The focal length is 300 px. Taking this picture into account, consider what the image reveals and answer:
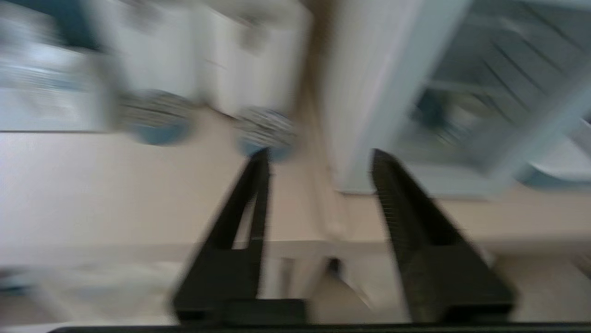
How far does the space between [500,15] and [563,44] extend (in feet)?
0.554

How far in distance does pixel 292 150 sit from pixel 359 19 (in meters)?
0.294

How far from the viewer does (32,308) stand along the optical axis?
0.828 m

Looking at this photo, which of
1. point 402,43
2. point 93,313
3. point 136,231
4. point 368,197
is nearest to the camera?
point 402,43

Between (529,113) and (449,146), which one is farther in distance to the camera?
(449,146)

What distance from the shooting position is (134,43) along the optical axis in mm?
570

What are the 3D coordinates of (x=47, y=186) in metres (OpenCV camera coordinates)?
(-0.439, 0.028, 0.534)

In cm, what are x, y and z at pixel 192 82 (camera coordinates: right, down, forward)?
(-22.7, -19.9, 67.6)

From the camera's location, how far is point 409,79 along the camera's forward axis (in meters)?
0.425

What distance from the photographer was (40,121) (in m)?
0.588

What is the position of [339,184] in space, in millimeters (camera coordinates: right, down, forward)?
(91, 28, 597)

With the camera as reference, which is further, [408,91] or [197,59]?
[197,59]

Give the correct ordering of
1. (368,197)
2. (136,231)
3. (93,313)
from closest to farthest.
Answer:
(136,231) → (368,197) → (93,313)

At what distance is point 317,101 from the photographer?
2.550 ft

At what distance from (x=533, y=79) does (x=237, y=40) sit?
546 mm

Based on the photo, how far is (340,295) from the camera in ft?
3.220

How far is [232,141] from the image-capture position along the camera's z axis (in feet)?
2.199

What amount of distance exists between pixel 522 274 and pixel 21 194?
1432 millimetres

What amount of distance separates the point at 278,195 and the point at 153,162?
25.8 cm

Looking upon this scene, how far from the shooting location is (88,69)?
58.5 cm

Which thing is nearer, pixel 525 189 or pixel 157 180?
pixel 157 180

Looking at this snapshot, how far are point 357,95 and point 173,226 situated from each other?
1.319 feet

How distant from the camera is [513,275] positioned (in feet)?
3.527
